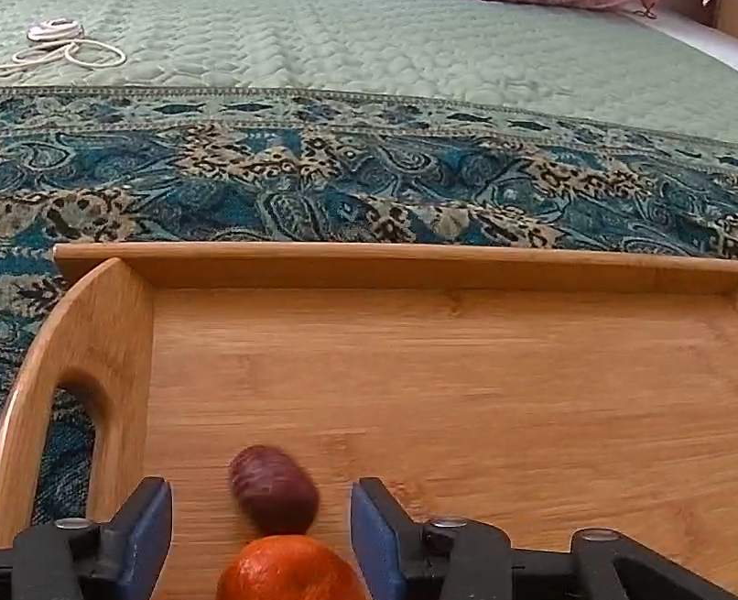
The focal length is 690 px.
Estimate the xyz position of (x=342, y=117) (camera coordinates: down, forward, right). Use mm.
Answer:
(-134, 490, -17)

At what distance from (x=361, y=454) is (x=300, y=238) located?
14.0 centimetres

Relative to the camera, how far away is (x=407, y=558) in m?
0.096

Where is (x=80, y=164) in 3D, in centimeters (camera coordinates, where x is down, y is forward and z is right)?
(-8.2, 37.2, -16.8)

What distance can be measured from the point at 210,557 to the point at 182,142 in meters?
0.306

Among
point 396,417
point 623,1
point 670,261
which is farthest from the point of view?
point 623,1

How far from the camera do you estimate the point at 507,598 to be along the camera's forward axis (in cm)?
7.9

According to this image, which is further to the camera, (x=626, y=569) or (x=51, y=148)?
(x=51, y=148)

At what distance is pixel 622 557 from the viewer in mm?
91

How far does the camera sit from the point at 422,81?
0.613 m

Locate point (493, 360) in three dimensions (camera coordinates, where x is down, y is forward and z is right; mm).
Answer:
(23, 267, 49)

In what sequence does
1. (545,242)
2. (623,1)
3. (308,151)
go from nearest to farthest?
(545,242)
(308,151)
(623,1)

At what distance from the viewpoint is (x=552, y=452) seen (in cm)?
23.0

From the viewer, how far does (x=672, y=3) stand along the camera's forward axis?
1.460m

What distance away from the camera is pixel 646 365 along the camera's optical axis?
279 mm

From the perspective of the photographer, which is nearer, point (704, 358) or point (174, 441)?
point (174, 441)

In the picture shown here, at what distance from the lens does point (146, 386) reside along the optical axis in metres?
0.227

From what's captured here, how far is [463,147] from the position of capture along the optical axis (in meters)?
0.464

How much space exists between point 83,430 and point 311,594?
10.4 centimetres

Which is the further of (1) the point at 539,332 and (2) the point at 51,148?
(2) the point at 51,148

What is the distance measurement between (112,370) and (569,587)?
0.170 metres

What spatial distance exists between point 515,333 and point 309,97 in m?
0.311

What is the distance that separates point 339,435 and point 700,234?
309 mm
